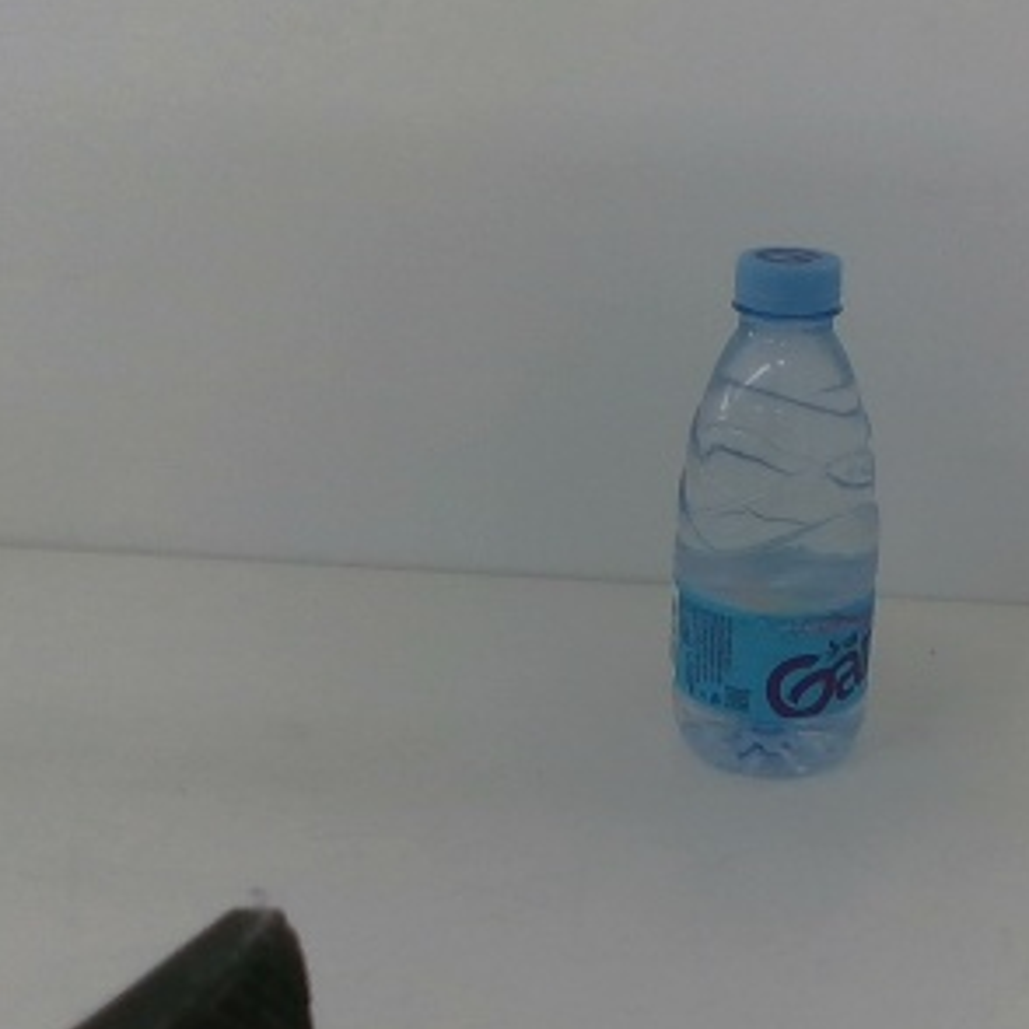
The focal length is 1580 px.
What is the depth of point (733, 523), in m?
0.486
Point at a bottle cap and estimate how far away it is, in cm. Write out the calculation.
Location: (789, 274)
Endpoints: (736, 283), (838, 283)
Apparent size = 838 - 736 = 102 px
True size: about 3.0 cm
Depth = focal length * true size / apparent size = 1580 * 3.0 / 102 = 46.5 cm
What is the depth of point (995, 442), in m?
0.621
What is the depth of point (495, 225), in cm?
59.5
